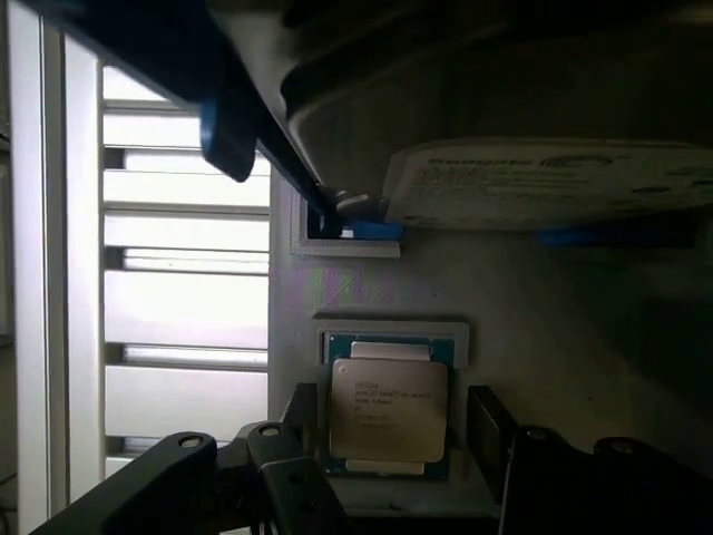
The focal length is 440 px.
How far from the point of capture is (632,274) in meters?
0.164

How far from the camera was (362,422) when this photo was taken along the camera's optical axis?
158 mm

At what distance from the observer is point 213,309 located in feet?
0.580

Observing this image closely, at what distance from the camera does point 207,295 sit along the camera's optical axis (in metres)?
0.177

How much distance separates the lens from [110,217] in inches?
6.94

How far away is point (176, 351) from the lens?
18.0 cm

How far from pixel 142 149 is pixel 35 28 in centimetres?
6.0

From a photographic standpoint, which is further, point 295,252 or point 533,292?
point 533,292

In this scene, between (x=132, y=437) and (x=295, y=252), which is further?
(x=132, y=437)

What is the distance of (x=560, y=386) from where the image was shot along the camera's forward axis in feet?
0.550

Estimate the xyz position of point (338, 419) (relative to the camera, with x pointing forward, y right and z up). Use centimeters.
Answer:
(15.8, -0.6, -5.3)

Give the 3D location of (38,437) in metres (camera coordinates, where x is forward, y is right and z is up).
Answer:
(0.180, -0.132, -0.068)

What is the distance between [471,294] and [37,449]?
0.619 feet

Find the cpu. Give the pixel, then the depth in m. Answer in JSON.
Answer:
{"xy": [387, 410], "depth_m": 0.157}

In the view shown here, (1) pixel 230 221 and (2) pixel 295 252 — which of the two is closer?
(2) pixel 295 252

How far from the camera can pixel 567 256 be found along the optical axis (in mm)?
163

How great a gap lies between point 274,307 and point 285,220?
0.034m

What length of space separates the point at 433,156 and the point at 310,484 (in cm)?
6.1
